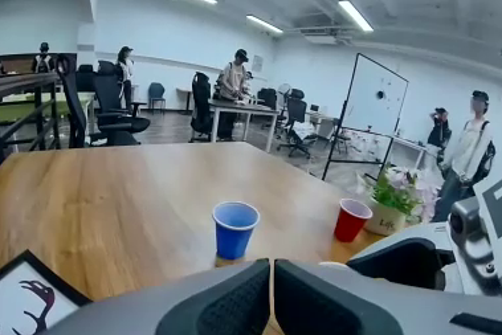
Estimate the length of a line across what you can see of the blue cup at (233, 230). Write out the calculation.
True size ~ 5.5 cm
Edges: (216, 230), (252, 230)
Size in the image = 252 - 216 = 36 px
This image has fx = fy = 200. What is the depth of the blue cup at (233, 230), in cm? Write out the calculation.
Depth = focal length * true size / size in the image = 200 * 5.5 / 36 = 30.6 cm
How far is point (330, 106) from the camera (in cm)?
534.8
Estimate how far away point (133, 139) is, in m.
1.663
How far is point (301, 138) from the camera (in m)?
3.670
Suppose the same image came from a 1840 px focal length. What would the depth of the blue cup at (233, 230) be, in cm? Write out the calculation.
Depth = focal length * true size / size in the image = 1840 * 5.5 / 36 = 281.1 cm
